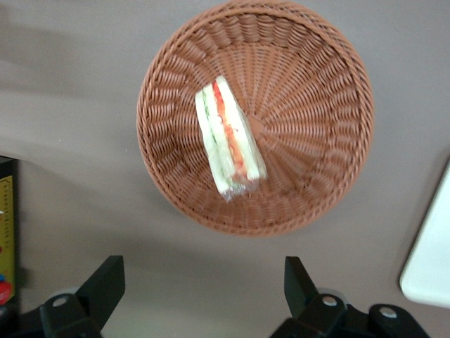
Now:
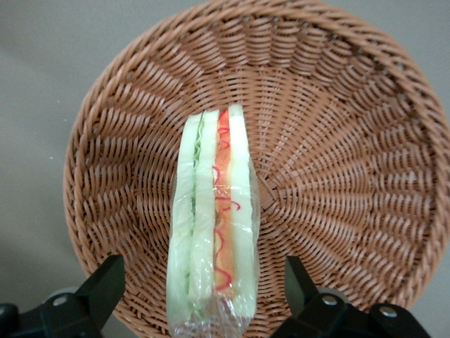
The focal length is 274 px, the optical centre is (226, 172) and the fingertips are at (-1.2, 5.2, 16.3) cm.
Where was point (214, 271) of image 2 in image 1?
[234, 163]
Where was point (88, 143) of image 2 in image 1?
[147, 129]
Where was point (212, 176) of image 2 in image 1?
[219, 120]
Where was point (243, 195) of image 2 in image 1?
[237, 123]
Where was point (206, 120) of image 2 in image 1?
[206, 92]
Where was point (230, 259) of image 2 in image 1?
[239, 154]
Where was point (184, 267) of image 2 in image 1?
[219, 167]
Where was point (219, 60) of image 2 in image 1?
[201, 53]
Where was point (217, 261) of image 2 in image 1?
[234, 158]
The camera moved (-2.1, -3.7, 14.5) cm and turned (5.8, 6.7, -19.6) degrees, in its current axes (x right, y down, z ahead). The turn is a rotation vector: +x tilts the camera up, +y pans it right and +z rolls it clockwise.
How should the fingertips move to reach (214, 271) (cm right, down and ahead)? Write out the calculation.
Match in image 1: (234, 163)
Lens distortion: small
Corrected for the turn = (234, 163) rotated by (-5.8, -6.7, 19.6) degrees = (200, 188)
Disparity in y = 188 - 271 = -83 px
Pixels from centre = 188 - 172 = 16 px
Depth = (focal length * move down - pixels from centre * move ahead) / disparity = (274 * (-3.7) - 16 * 14.5) / (-83) = (-1013.8 - 232) / (-83) = -1245.8 / (-83) = 15.0 cm
Right of the camera = (x - centre x) * depth / focal length = (214 - 226) * 15.0 / 274 = -0.7 cm
Down from the camera = (y - centre y) * depth / focal length = (271 - 172) * 15.0 / 274 = 5.4 cm
Offset = (right, down, depth) - fingertips = (-0.7, 5.4, 15.0) - (-1.2, 5.2, 16.3) = (0.5, 0.2, -1.3) cm
Between the fingers? yes
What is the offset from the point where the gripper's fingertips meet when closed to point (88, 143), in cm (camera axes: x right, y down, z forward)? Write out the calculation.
Match in image 1: (147, 129)
Lens distortion: small
Corrected for the turn = (147, 129) rotated by (-5.8, -6.7, 19.6) degrees = (128, 126)
Disparity in x = 128 - 88 = 40 px
Pixels from centre = 128 - 226 = -98 px
Depth = (focal length * move right - pixels from centre * move ahead) / disparity = (274 * (-2.1) - (-98) * 14.5) / 40 = (-575.4 - (-1421)) / 40 = 845.6 / 40 = 21.1 cm
Right of the camera ~ -10.8 cm
Down from the camera ~ -2.3 cm
Offset = (right, down, depth) - fingertips = (-10.8, -2.3, 21.1) - (-1.2, 5.2, 16.3) = (-9.6, -7.5, 4.8) cm
Between the fingers? no
